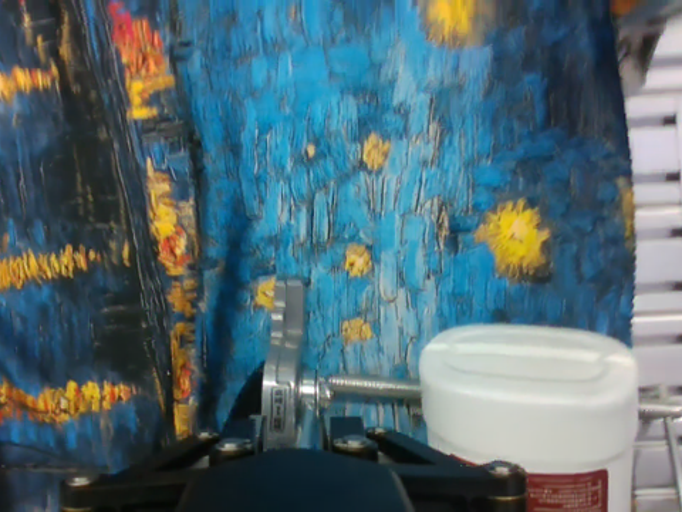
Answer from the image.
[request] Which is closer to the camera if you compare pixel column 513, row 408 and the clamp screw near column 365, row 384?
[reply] Pixel column 513, row 408
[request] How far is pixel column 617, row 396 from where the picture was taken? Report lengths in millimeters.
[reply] Around 367 mm
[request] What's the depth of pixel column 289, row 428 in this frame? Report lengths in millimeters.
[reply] Around 423 mm
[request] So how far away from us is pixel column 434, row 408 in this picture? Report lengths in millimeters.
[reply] Around 407 mm
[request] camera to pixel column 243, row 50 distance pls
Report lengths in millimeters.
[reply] Around 465 mm
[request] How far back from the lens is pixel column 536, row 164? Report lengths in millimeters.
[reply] Around 474 mm
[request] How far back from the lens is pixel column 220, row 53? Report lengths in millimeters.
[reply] Around 465 mm
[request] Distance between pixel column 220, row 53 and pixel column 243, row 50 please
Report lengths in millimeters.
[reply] Around 17 mm
